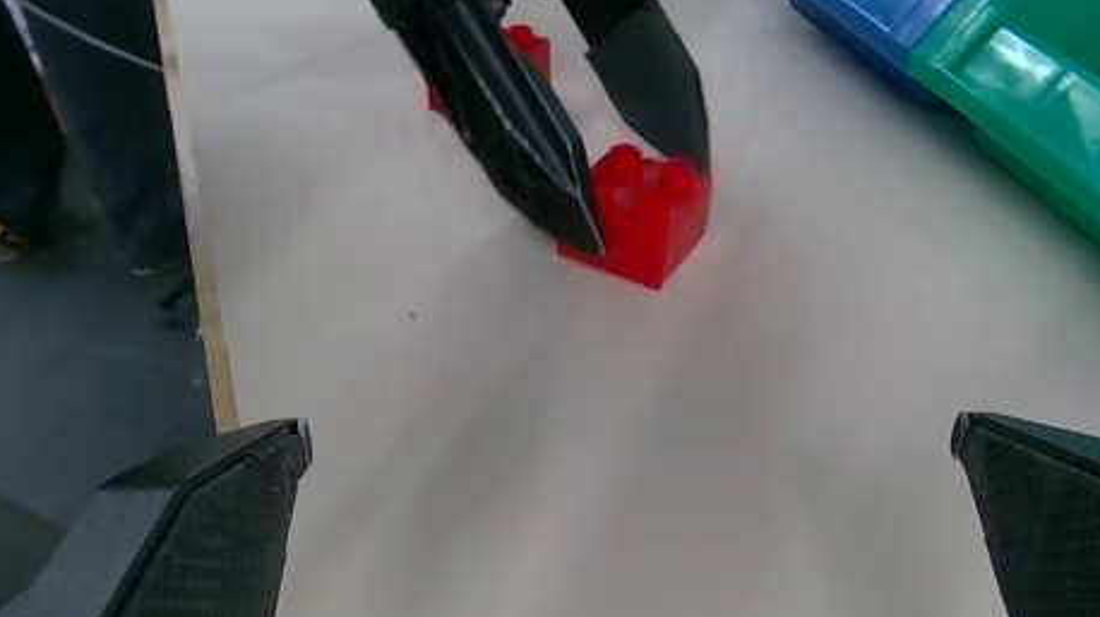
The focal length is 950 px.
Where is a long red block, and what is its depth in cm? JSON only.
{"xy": [656, 200], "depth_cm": 23.9}
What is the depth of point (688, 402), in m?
0.22
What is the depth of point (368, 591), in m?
0.18
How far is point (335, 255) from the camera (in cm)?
25.5
